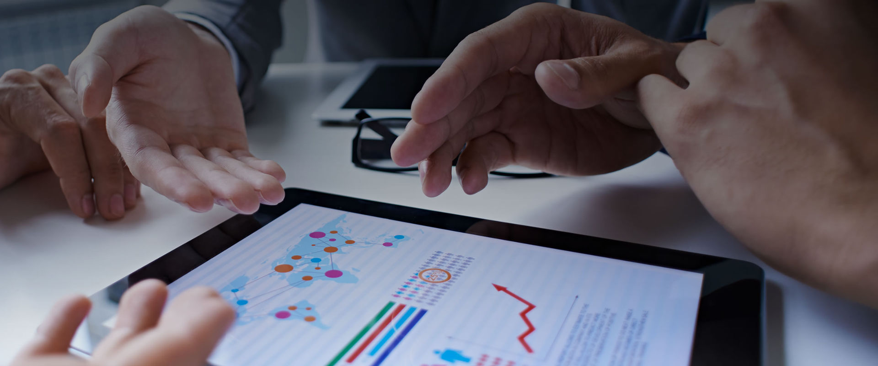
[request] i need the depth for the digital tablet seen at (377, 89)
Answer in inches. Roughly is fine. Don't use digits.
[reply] Twenty inches.
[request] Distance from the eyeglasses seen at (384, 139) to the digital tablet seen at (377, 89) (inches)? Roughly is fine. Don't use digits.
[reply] Five inches.
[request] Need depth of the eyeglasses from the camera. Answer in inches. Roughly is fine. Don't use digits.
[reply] Sixteen inches.
